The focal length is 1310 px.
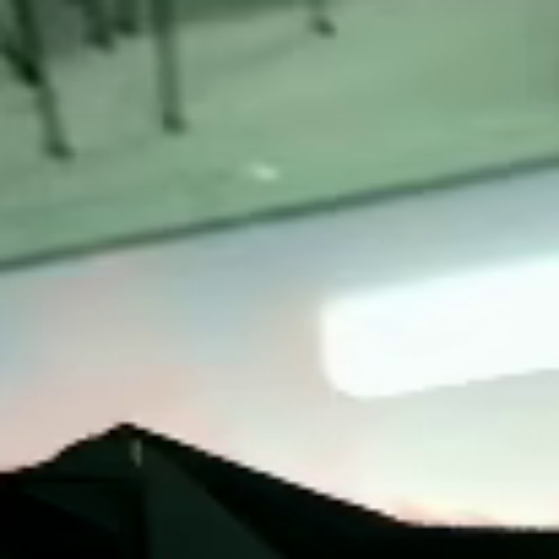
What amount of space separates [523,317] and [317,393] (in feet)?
0.559

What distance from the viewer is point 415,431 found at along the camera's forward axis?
94.2 cm

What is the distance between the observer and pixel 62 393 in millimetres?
1011

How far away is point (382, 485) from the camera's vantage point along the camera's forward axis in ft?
2.975

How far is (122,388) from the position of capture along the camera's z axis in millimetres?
1008

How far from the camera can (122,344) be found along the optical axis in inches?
41.26

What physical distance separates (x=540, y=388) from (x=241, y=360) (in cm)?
22.2

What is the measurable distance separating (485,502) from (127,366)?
0.994 ft

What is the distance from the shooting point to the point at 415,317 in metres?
1.034

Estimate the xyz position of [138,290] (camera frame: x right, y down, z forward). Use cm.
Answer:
(-11.9, 0.9, 110.0)

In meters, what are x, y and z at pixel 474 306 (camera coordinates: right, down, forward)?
(0.150, 0.021, 1.037)

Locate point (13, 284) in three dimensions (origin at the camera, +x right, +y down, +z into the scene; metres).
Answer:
(-0.232, 0.005, 1.125)

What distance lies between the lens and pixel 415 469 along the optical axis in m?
0.914

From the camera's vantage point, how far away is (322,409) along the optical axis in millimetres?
968

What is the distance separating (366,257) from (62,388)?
0.275m

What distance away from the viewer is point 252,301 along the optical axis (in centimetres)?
107.2
